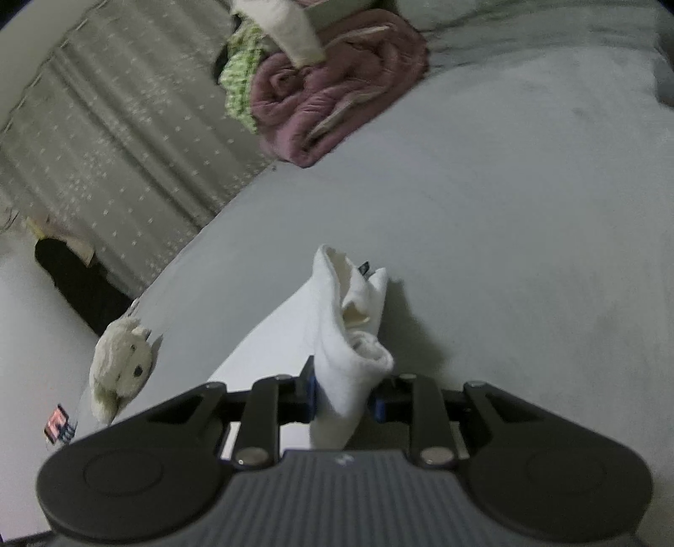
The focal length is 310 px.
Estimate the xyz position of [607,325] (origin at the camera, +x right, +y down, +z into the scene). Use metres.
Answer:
(0.126, 0.018, 0.109)

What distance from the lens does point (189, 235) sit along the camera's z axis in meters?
2.229

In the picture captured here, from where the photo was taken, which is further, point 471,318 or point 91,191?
point 91,191

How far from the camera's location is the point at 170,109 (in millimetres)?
1773

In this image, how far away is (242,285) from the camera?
450 millimetres

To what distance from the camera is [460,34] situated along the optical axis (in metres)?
0.520

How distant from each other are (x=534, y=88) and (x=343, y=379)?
0.429 metres

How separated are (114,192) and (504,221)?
2632 millimetres

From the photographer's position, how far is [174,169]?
1.976 m

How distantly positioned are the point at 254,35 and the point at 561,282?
0.899m

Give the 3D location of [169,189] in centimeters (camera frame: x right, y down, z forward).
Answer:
(-131.3, -75.1, 200.5)

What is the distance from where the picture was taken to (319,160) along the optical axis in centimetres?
71.2

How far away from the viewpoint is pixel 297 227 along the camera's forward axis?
465mm

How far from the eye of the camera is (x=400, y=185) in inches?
13.40

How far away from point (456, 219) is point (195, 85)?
7.920ft

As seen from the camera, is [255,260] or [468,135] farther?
[255,260]

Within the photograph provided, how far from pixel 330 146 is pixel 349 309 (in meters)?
0.692

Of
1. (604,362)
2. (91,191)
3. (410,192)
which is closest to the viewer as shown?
(604,362)

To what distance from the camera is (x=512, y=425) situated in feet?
0.201

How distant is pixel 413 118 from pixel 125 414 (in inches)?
29.84

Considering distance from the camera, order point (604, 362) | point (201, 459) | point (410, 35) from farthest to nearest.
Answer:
point (410, 35) > point (604, 362) > point (201, 459)

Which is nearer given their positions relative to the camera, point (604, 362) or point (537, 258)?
point (604, 362)

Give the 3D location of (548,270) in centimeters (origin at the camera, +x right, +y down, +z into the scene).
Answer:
(11.9, -1.1, 15.2)
